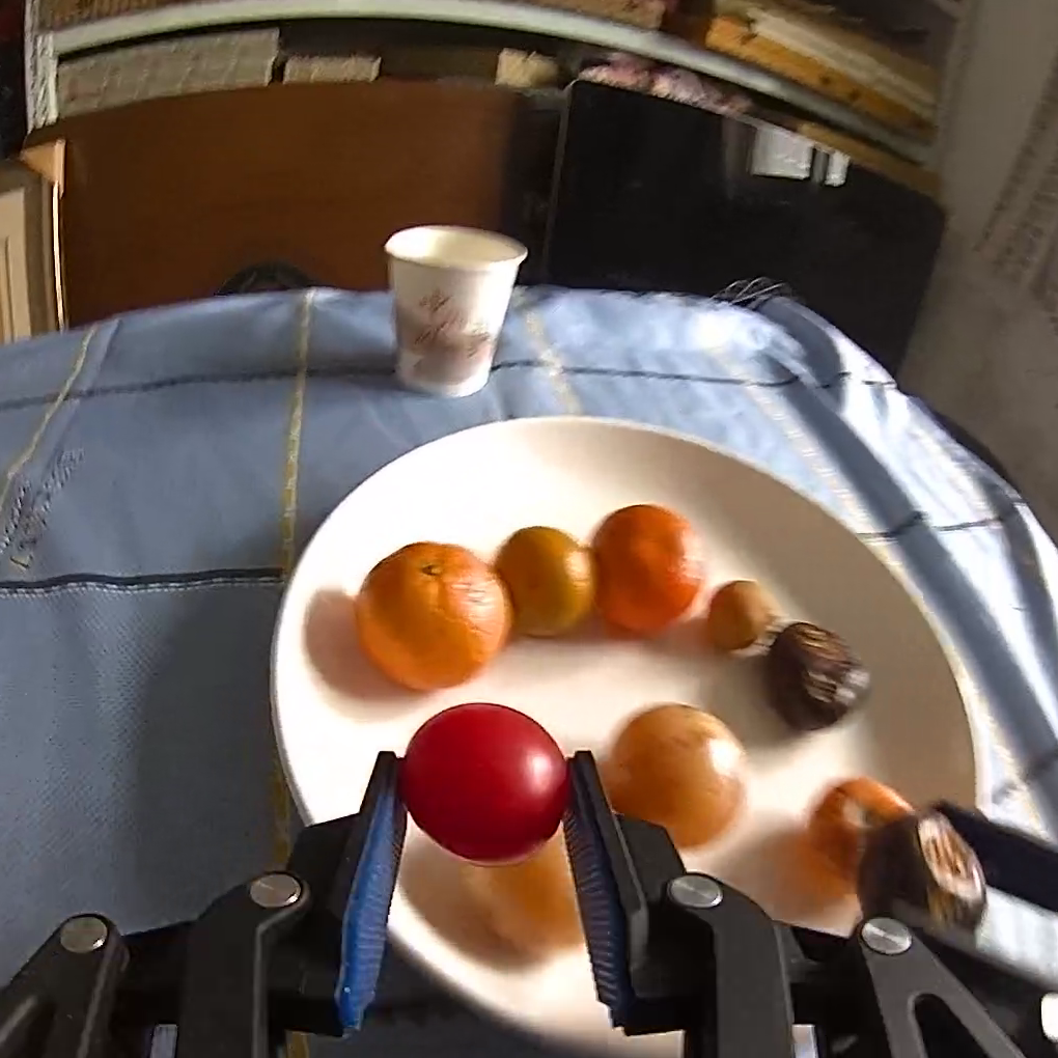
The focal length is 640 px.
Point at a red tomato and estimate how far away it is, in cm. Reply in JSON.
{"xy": [482, 776], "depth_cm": 10.8}
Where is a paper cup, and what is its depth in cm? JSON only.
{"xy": [448, 275], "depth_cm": 29.0}
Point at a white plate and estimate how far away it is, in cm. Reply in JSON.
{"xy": [471, 485], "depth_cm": 25.6}
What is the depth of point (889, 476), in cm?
34.6
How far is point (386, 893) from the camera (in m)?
0.093
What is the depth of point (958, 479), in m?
0.378
